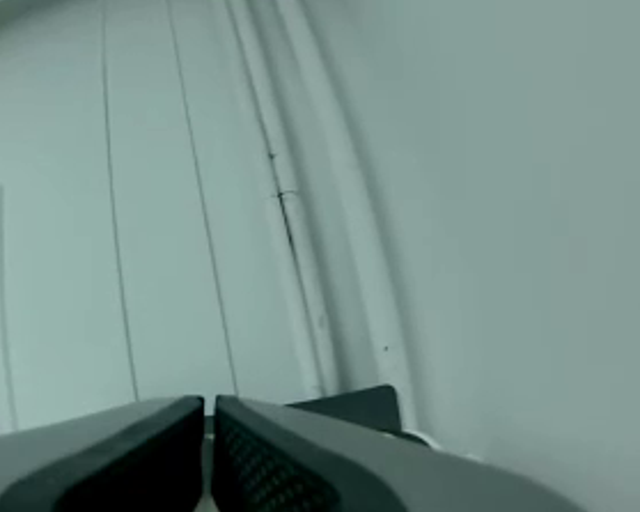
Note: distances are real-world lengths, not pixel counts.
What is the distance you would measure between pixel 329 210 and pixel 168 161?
537mm

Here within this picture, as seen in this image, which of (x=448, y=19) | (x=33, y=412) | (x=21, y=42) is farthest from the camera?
(x=21, y=42)

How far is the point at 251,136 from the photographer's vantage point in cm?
98.7

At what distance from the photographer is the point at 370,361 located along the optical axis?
1005mm

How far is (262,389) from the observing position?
960 millimetres

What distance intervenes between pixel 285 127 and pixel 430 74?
0.459 meters

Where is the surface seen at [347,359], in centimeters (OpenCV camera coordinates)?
(8.4, 29.2, 100.1)

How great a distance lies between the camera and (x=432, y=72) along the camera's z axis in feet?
2.874

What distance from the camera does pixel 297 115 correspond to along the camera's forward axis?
1093mm

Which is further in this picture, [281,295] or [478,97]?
[281,295]

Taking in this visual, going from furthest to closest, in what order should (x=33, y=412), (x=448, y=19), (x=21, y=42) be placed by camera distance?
1. (x=21, y=42)
2. (x=33, y=412)
3. (x=448, y=19)

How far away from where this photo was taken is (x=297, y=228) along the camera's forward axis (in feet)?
3.192

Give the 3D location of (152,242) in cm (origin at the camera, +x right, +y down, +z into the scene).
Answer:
(-50.7, -3.8, 97.5)

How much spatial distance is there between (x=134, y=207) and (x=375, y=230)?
2.429ft

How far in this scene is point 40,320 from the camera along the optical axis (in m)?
0.883

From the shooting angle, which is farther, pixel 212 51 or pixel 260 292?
pixel 212 51

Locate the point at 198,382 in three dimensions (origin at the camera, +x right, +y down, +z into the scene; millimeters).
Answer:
(-336, 373, 938)

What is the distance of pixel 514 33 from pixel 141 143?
106.9cm

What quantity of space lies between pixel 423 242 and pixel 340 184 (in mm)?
301

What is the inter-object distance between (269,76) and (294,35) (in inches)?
7.78

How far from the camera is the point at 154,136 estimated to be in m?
1.023

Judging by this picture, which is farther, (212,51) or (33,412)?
(212,51)

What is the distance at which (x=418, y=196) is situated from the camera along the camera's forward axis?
108.4cm
